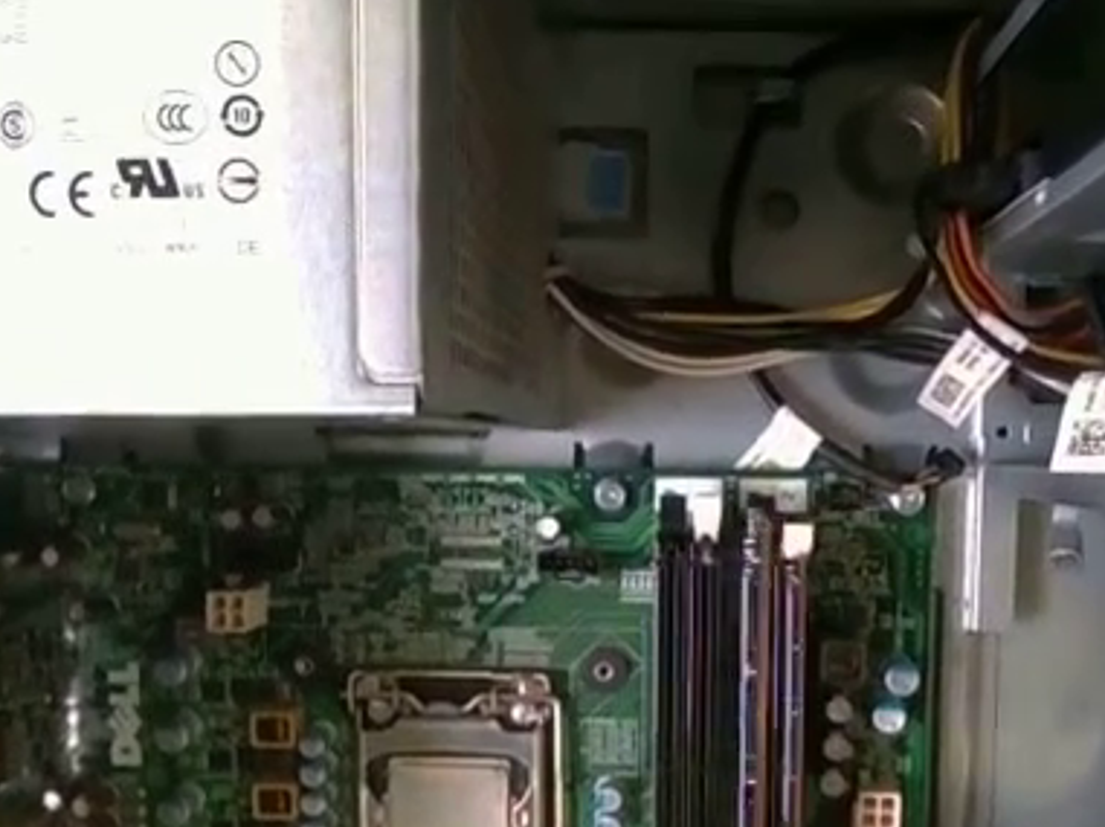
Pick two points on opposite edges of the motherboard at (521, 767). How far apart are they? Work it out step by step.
True size ≈ 23.5 cm
Edges: (2, 773), (927, 763)
Size in pixels = √((927 − 2)² + (773 − 763)²) = 925 px
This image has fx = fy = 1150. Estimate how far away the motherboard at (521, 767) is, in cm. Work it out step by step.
Distance = focal length × true size / size in pixels = 1150 × 23.5 / 925 = 29.2 cm
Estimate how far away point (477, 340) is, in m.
0.17
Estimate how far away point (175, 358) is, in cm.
13.7
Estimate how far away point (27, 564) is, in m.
0.28
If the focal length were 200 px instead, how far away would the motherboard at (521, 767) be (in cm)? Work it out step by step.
Distance = focal length × true size / size in pixels = 200 × 23.5 / 925 = 5.1 cm
